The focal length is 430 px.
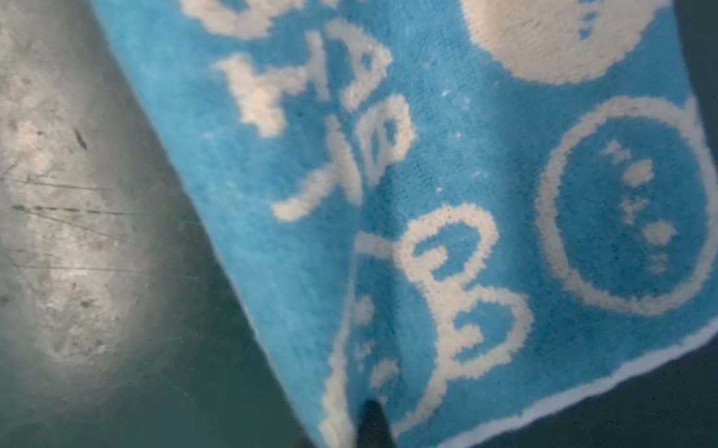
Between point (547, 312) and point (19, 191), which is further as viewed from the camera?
point (547, 312)

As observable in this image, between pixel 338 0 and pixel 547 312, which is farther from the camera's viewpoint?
pixel 547 312

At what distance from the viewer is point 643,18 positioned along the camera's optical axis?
11.9 centimetres

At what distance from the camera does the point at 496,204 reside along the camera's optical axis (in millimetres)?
119

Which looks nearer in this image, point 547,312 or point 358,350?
point 358,350

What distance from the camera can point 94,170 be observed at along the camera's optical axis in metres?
0.108

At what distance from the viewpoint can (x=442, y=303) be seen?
0.122 meters

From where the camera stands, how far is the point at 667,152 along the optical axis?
128mm

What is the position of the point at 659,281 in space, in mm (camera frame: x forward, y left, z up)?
(134, -85, -15)

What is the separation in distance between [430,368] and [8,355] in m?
0.116

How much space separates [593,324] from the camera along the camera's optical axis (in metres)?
0.132

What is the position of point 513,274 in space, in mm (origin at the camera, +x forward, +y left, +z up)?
(124, -42, -12)

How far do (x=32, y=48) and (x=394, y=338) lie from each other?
11.5 cm

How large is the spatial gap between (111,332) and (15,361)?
0.027m

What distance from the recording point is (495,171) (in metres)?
0.117

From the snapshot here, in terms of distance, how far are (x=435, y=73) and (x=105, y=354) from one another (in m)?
0.115

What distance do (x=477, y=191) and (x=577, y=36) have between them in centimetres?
4.6

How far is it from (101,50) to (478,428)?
0.460 feet

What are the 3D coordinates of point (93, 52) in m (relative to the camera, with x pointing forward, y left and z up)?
(0.101, 0.067, 0.041)

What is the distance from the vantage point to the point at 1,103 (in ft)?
0.328

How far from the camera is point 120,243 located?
11.3 cm
